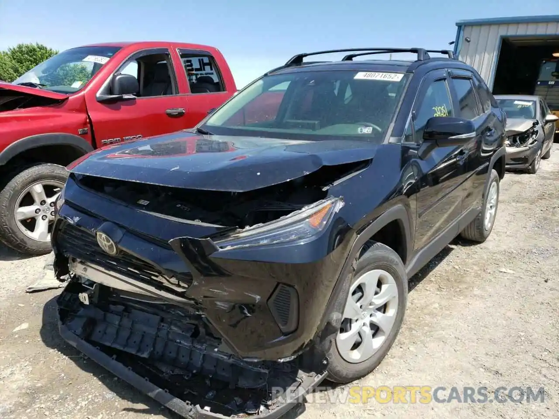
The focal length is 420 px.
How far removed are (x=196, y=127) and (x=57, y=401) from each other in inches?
83.0

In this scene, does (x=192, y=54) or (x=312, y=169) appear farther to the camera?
(x=192, y=54)

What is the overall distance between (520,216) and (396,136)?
4.06 m

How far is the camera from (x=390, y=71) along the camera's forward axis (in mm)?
3115

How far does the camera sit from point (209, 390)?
2.09 metres

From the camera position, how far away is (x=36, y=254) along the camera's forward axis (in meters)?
4.09

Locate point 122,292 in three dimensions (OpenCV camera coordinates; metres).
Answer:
(-0.86, 0.46, 2.34)

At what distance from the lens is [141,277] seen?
2.07 meters

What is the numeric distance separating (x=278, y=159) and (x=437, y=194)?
60.4 inches

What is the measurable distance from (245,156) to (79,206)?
0.99 meters

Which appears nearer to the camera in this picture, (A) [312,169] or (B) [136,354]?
(A) [312,169]

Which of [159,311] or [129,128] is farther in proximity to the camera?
[129,128]

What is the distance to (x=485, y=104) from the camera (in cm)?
445

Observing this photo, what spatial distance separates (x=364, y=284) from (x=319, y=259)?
599mm

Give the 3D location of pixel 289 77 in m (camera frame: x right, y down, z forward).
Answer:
(0.08, -1.10, 3.55)

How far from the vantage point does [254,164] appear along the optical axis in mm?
1966

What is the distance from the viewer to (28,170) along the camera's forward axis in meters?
3.95

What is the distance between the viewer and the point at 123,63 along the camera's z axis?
464cm

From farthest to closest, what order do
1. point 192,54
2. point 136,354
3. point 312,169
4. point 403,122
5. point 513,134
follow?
1. point 513,134
2. point 192,54
3. point 403,122
4. point 136,354
5. point 312,169

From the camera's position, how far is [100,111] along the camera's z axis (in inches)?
171

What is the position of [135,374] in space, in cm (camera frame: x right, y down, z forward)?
(-75, 85, 220)

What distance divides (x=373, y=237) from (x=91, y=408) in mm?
1838

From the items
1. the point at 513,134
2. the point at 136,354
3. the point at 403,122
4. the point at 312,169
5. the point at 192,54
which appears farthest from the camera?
the point at 513,134
